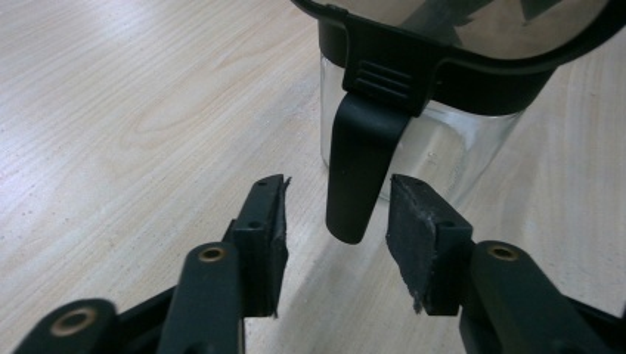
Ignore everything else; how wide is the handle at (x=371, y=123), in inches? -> approximately 0.7 in
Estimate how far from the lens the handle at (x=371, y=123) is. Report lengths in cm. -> approximately 8.8 cm
